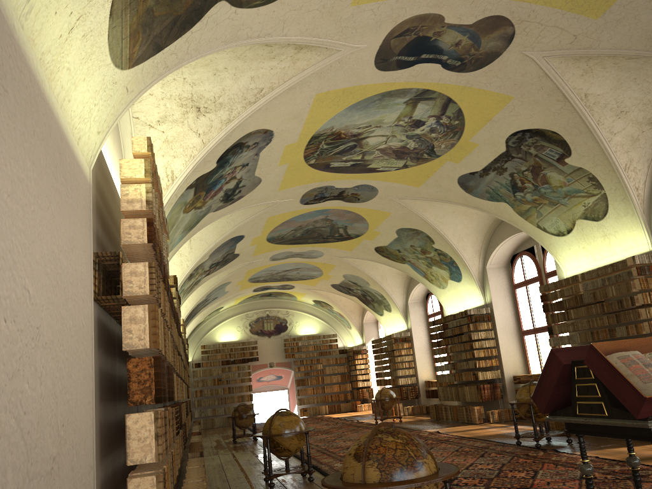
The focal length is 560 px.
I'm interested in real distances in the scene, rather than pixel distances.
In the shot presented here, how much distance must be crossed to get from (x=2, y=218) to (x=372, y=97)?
9575 millimetres

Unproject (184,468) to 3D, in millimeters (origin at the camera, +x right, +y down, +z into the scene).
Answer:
(-3812, 5761, 15259)

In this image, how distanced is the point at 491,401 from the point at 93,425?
1731 cm

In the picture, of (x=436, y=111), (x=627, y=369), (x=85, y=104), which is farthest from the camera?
(x=436, y=111)

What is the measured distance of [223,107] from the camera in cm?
973

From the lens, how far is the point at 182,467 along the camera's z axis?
15.6 m

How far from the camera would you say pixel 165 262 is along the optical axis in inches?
341

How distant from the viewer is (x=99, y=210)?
6.76 m

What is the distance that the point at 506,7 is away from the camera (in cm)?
918

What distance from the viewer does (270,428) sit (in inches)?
443

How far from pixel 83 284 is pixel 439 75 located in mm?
8374

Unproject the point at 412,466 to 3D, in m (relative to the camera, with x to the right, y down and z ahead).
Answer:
(0.75, 1.82, 4.88)

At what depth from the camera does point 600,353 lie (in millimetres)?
5688

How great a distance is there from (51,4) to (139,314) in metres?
3.14

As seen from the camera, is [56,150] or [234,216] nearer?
[56,150]

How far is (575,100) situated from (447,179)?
4910 millimetres

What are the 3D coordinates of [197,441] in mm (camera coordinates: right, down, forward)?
(-4019, 5820, 17685)

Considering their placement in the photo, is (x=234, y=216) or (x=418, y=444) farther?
(x=234, y=216)

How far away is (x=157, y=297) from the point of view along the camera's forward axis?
623 centimetres

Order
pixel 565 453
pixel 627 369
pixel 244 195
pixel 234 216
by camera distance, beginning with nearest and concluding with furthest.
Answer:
pixel 627 369 < pixel 565 453 < pixel 244 195 < pixel 234 216

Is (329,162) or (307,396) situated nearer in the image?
(329,162)

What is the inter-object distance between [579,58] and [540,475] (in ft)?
24.1

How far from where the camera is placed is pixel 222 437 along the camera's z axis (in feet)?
82.6
